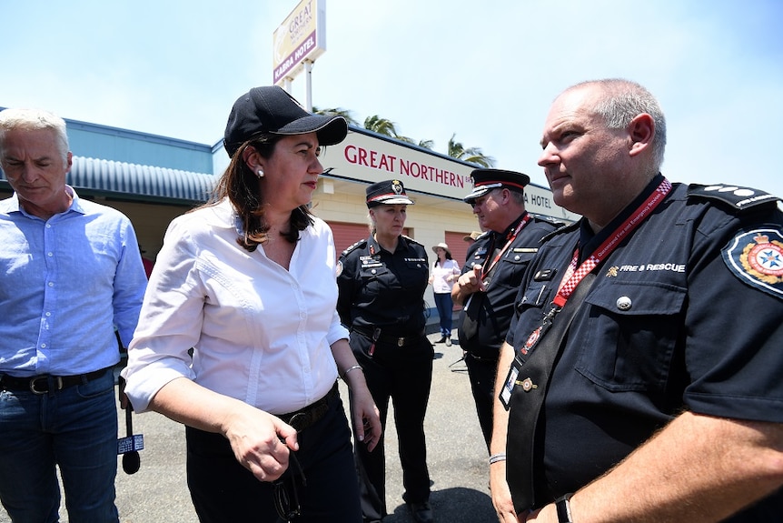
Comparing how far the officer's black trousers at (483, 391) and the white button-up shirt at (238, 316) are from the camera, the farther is the officer's black trousers.
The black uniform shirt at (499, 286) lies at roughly 185.7 centimeters from the camera.
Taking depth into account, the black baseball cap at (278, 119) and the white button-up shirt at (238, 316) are 43.1 centimeters apart.
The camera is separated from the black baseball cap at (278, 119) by 107.1 centimeters.
